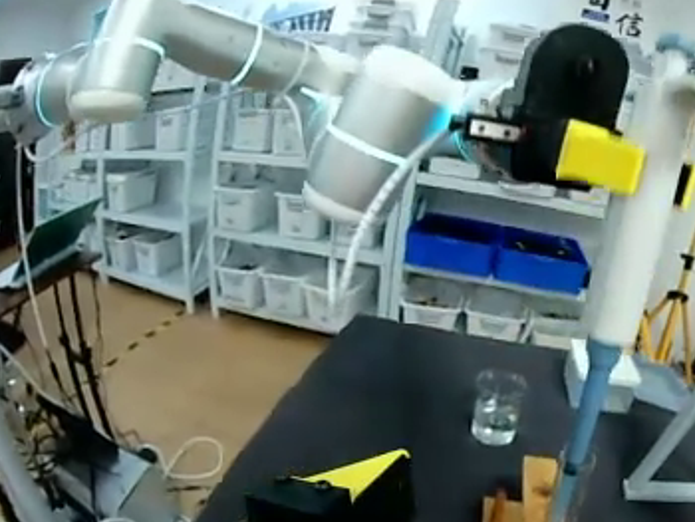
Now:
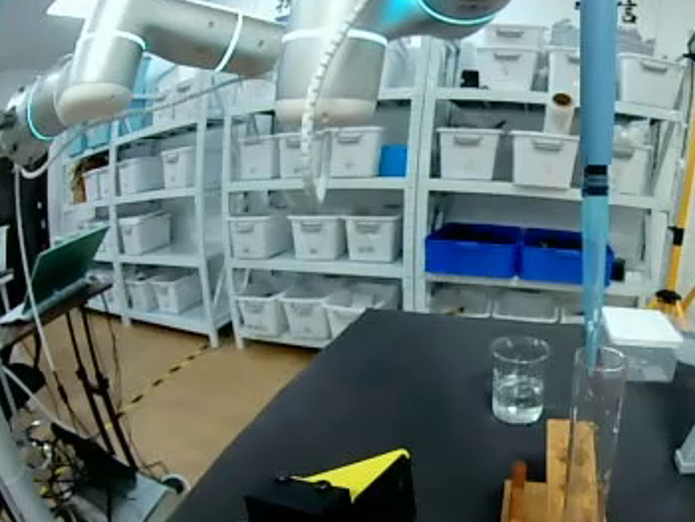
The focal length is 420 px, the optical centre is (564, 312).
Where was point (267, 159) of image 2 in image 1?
[260, 133]
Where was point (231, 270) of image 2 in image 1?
[213, 239]
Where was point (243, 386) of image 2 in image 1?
[217, 356]
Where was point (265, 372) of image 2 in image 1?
[238, 343]
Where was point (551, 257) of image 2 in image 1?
[526, 261]
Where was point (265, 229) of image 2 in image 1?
[251, 202]
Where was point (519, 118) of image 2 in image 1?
hidden
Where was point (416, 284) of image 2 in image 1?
[393, 273]
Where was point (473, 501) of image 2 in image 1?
[458, 512]
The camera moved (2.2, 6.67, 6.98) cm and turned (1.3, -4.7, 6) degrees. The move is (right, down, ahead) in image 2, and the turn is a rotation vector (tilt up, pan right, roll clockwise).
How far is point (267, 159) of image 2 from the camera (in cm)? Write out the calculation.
Same point in image 1: (260, 133)
Lens distortion: too large to triangulate
Estimated depth ≈ 166.6 cm
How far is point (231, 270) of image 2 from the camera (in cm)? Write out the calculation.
Same point in image 1: (213, 239)
Lens distortion: too large to triangulate
Estimated depth ≈ 179.7 cm
